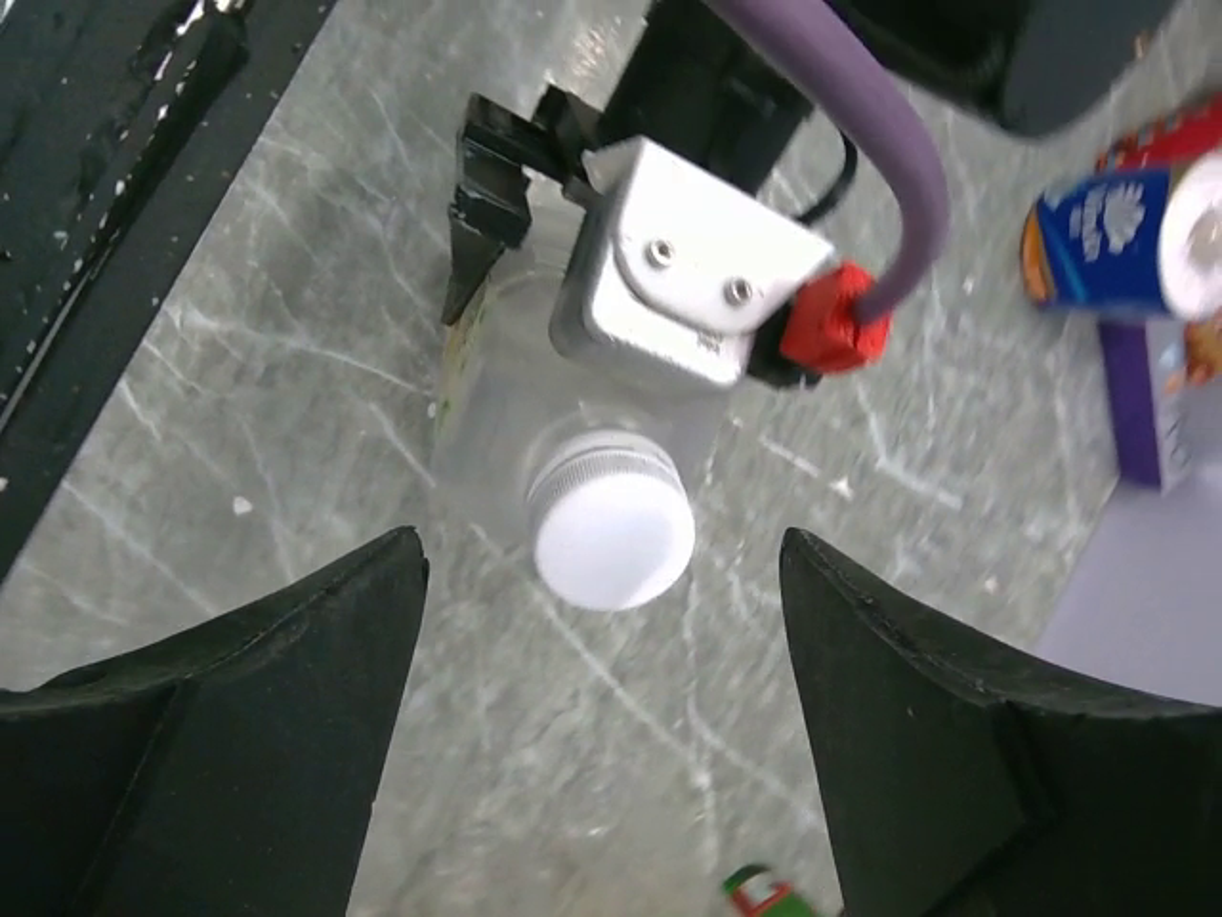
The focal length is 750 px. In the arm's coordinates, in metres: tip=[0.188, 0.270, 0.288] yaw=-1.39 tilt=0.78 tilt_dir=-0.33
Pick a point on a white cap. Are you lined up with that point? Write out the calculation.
White cap: at (613, 524)
Going straight down, the gripper lands at: (554, 514)
Offset right in the picture ≈ 0.013 m
Offset up in the picture ≈ -0.002 m
Picture right, in the arm's axes = (cos(yaw), sin(yaw)) = (cos(-1.39), sin(-1.39)) = (0.180, -0.984)
Picture up, in the arm's axes = (-sin(yaw), cos(yaw)) = (0.984, 0.180)
Move = offset right × picture right + offset up × picture up = 0.013 × (0.180, -0.984) + (-0.002) × (0.984, 0.180) = (0.000, -0.013) m
New position = tip + move = (0.188, 0.270) + (0.000, -0.013) = (0.188, 0.257) m
Length of the move = √(0.000² + (-0.013)²) = 0.013 m
Lined up (within 0.02 m)? 0.013 < 0.02, so yes
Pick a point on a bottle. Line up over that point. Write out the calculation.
Bottle: at (569, 459)
Going straight down, the gripper lands at: (554, 514)
Offset right in the picture ≈ 0.006 m
Offset up in the picture ≈ 0.011 m
Picture right, in the arm's axes = (cos(yaw), sin(yaw)) = (cos(-1.39), sin(-1.39)) = (0.180, -0.984)
Picture up, in the arm's axes = (-sin(yaw), cos(yaw)) = (0.984, 0.180)
Move = offset right × picture right + offset up × picture up = 0.006 × (0.180, -0.984) + 0.011 × (0.984, 0.180) = (0.012, -0.004) m
New position = tip + move = (0.188, 0.270) + (0.012, -0.004) = (0.200, 0.266) m
Length of the move = √(0.012² + (-0.004)²) = 0.013 m
Lined up before the move (within 0.02 m)? 0.013 < 0.02, so yes
